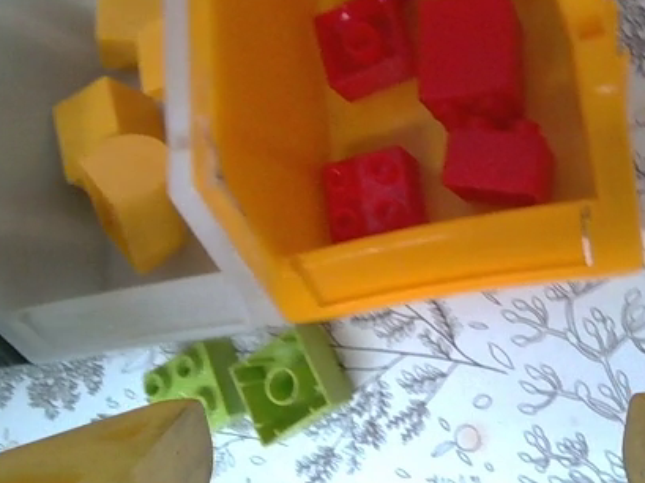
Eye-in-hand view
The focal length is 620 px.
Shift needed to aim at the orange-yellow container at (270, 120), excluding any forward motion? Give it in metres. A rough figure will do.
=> 0.05 m to the left and 0.00 m up
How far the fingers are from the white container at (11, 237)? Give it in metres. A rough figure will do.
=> 0.22 m
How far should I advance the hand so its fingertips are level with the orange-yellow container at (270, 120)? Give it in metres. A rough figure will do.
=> 0.13 m
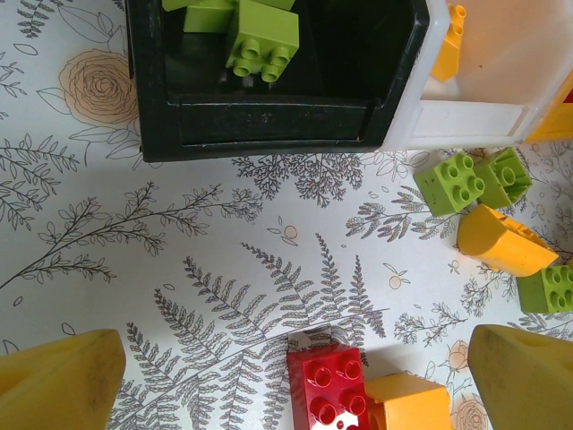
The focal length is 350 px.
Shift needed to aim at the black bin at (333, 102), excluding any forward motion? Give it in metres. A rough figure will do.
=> 0.02 m to the right and 0.05 m up
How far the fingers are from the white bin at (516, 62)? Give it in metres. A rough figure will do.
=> 0.24 m
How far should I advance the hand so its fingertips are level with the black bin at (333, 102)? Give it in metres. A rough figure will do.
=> 0.10 m
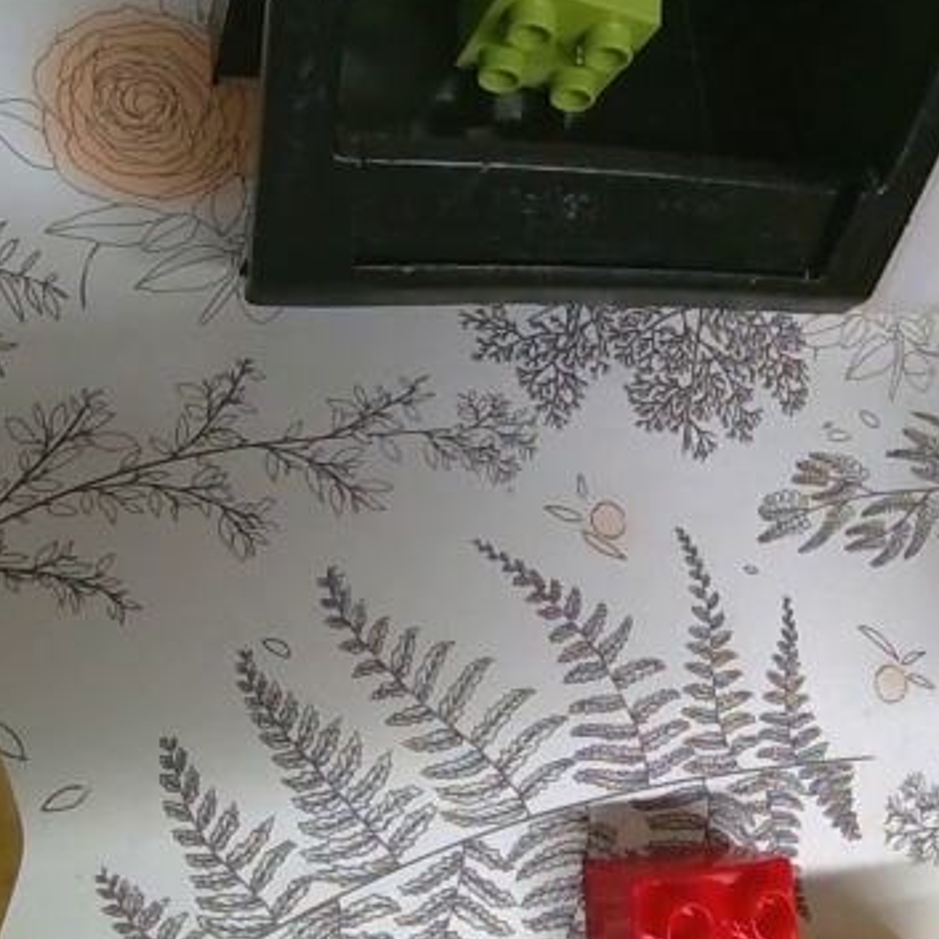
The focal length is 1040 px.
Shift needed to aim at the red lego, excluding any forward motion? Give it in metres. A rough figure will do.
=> 0.03 m to the right and 0.08 m down
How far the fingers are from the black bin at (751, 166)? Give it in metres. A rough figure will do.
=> 0.12 m
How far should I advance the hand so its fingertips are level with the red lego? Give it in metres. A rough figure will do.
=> 0.05 m
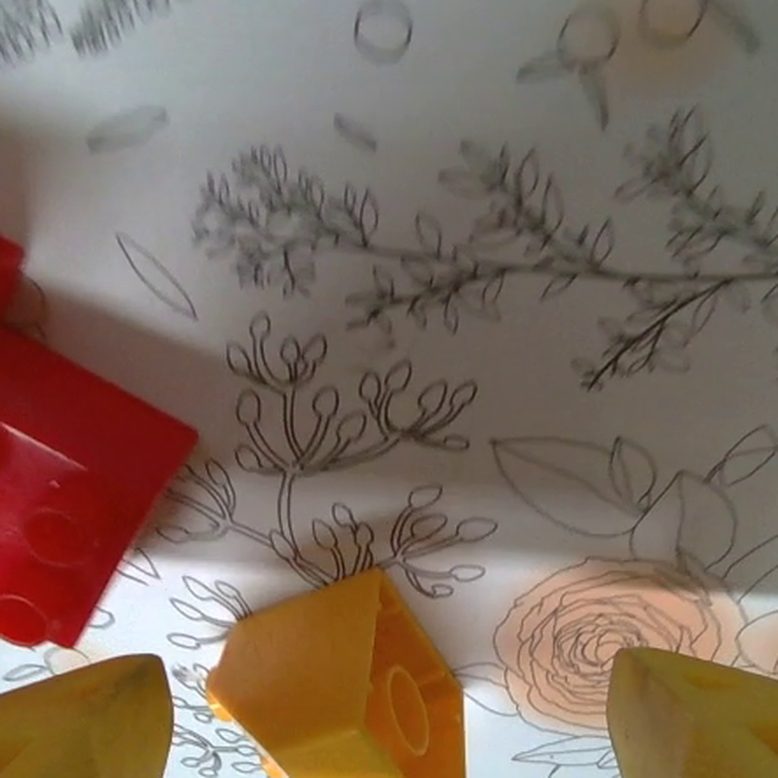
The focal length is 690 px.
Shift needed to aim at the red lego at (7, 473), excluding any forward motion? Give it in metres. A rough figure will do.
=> 0.05 m to the left and 0.03 m up
